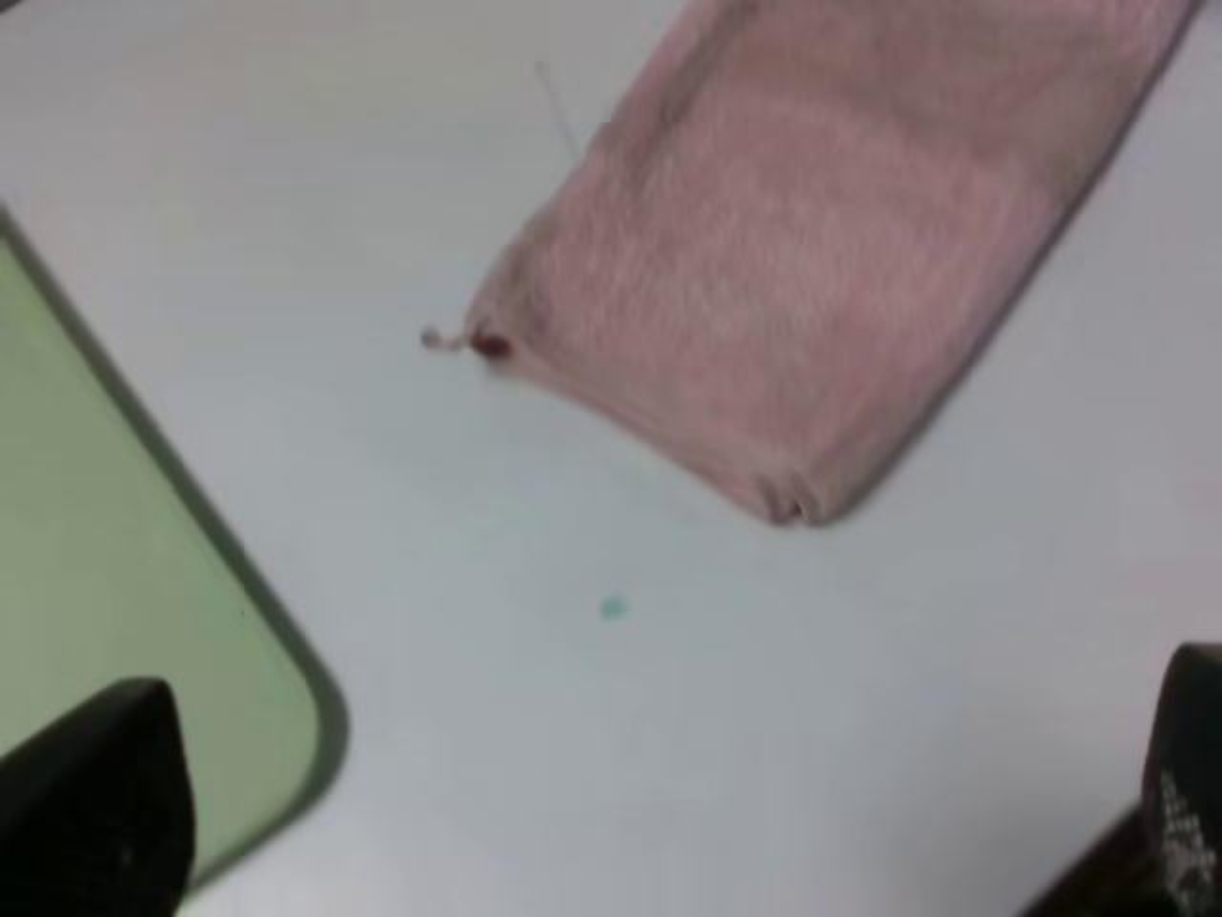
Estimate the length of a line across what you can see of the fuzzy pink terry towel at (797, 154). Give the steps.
Physical size ≈ 15.9 cm
Edges: (654, 55), (1007, 300)
Size in pixels = √((1007 − 654)² + (300 − 55)²) = 430 px
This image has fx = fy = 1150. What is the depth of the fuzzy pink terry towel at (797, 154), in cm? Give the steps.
Distance from the camera = focal length × physical size ÷ size in pixels = 1150 × 15.9 ÷ 430 = 42.5 cm
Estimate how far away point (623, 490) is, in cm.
40.5
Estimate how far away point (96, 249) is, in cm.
45.4
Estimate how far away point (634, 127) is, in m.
0.432
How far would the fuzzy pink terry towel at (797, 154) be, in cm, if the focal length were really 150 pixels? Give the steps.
Distance from the camera = focal length × physical size ÷ size in pixels = 150 × 15.9 ÷ 430 = 5.5 cm
